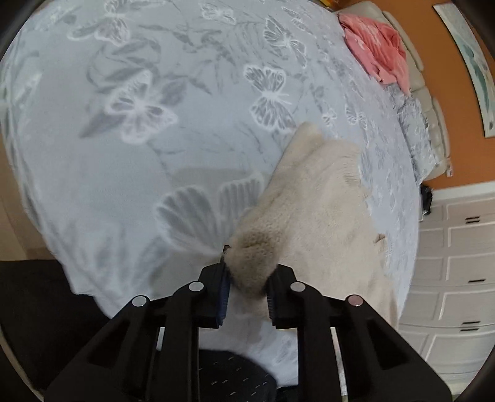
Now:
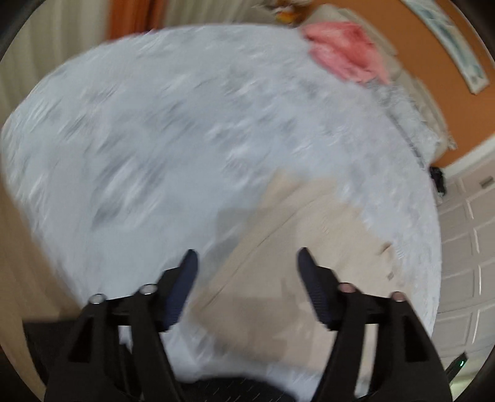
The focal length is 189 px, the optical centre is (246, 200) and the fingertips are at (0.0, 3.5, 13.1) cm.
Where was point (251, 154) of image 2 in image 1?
[283, 102]
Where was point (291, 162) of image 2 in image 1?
[318, 124]
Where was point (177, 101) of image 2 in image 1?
[217, 28]
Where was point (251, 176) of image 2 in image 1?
[281, 124]
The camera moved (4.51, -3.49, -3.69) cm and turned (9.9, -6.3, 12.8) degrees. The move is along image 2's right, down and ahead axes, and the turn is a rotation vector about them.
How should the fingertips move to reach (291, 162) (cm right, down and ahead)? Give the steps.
Same point in image 1: (318, 124)
Lens distortion: too large to triangulate
Depth by eye ≈ 31.8 cm
Right of the camera ≈ 7.7 cm
Down from the camera ≈ -6.7 cm
Offset = (right, down, depth) − fingertips = (7.7, -6.7, 31.8) − (0.0, 3.5, 13.1) = (7.7, -10.2, 18.7) cm
Is that point where the fingertips would close? no
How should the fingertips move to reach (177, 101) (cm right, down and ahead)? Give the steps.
Same point in image 1: (217, 28)
Lens distortion: too large to triangulate
Depth by eye ≈ 26.7 cm
Right of the camera ≈ -11.5 cm
Down from the camera ≈ -16.4 cm
Offset = (right, down, depth) − fingertips = (-11.5, -16.4, 26.7) − (0.0, 3.5, 13.1) = (-11.5, -19.9, 13.6) cm
Is that point where the fingertips would close? no
